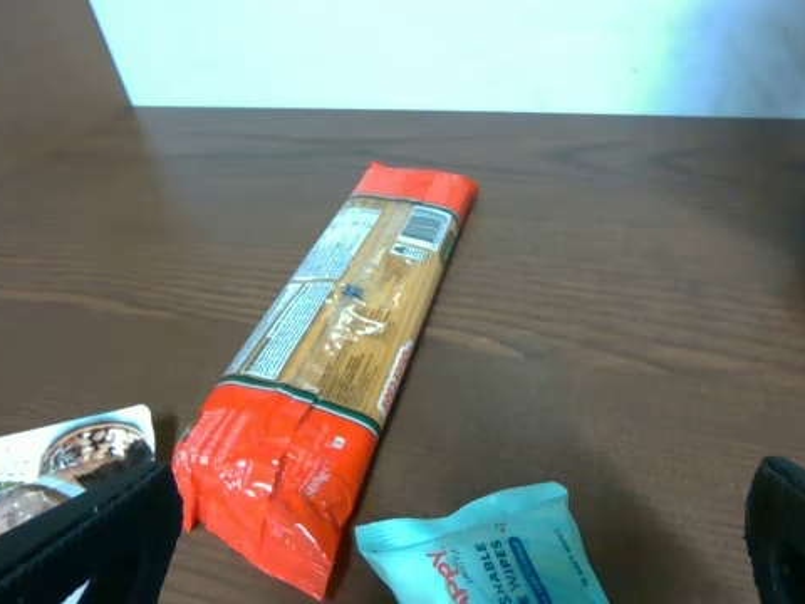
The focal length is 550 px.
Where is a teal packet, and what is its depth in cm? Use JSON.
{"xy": [497, 554], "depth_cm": 18.2}
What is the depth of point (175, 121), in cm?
62.4
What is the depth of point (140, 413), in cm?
26.1
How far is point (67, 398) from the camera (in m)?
0.300
